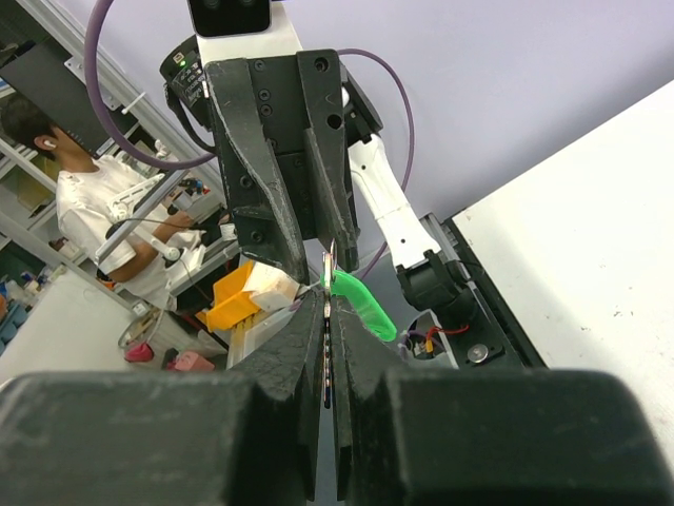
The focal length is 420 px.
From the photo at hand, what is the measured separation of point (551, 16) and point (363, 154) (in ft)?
1.42

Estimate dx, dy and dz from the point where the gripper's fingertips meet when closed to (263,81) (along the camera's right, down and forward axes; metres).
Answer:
(-0.034, -0.106, 0.064)

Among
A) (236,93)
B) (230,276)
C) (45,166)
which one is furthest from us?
(45,166)

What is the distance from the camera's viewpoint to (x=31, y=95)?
2.545 ft

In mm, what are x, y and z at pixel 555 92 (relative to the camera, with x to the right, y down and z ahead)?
(414, -299, 771)

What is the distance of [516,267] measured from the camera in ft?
2.19

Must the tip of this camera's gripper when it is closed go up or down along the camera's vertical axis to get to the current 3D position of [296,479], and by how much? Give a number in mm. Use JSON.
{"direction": "down", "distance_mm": 18}

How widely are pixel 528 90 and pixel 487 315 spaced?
1.441 ft

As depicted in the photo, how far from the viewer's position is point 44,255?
9.038 feet

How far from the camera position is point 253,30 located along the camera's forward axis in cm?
22.3

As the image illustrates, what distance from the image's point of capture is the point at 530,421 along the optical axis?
0.03 meters

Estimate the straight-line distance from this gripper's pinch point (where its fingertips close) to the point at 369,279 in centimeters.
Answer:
73.1

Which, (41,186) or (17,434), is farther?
(41,186)

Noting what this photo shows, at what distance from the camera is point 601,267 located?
57.6 cm

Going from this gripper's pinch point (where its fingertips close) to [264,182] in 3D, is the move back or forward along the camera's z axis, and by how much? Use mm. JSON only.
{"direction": "forward", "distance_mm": 35}

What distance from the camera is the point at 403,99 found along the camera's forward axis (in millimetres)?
757

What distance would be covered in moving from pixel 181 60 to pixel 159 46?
1.588 feet

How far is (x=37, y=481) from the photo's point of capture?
0.03 metres

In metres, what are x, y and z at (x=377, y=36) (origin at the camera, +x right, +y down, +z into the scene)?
(0.072, -0.364, 0.697)

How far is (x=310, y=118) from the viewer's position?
20.6cm

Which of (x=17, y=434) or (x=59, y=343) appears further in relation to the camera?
(x=59, y=343)

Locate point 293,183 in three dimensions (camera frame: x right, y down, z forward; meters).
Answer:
(-0.022, -0.036, 0.223)

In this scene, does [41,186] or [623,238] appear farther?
[41,186]

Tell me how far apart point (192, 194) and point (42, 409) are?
1.04 metres

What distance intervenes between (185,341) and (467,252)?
2.37 m

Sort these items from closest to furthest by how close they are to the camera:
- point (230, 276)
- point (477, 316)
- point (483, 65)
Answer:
point (477, 316) → point (483, 65) → point (230, 276)

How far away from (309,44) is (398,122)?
0.21 meters
